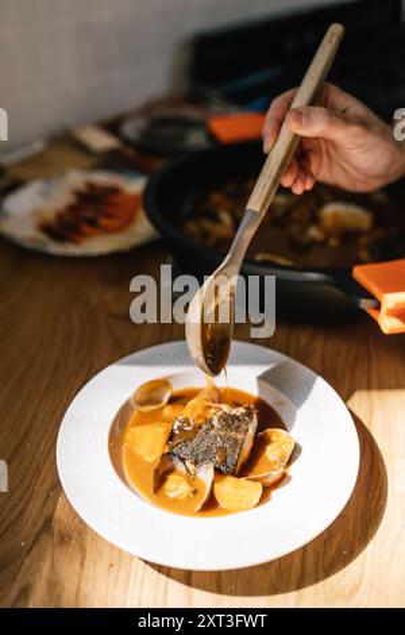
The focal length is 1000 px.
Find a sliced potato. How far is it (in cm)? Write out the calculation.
Position in the image: (236, 492)
Endpoints: (213, 488), (259, 497)
Span in the image = sqrt((259 - 213)^2 + (497 - 488)^2) = 47 px
Physical span ≈ 3.7 cm
Distance from the camera = focal length * physical span / span in the image = 1000 * 3.7 / 47 = 78.7 cm
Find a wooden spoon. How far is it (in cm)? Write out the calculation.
Position in the image: (226, 276)
Endpoints: (196, 365), (334, 24)
Span in the image = sqrt((334 - 196)^2 + (365 - 24)^2) = 368 px
Physical span ≈ 31.7 cm
Distance from the camera = focal length * physical span / span in the image = 1000 * 31.7 / 368 = 86.1 cm
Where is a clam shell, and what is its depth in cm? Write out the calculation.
Position in the image: (272, 457)
Endpoints: (261, 481), (284, 430)
Span in the image = sqrt((284 - 261)^2 + (481 - 430)^2) = 56 px
Physical span ≈ 4.6 cm
Distance from the camera = focal length * physical span / span in the image = 1000 * 4.6 / 56 = 82.1 cm
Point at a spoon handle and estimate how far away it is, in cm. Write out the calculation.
Position in the image: (285, 133)
Endpoints: (254, 211), (338, 24)
Span in the image = sqrt((338 - 254)^2 + (211 - 24)^2) = 205 px
Physical span ≈ 18.6 cm
Distance from the camera = focal length * physical span / span in the image = 1000 * 18.6 / 205 = 90.7 cm
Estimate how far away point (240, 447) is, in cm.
81.3
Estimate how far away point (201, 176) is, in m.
1.18
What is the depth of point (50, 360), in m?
0.97
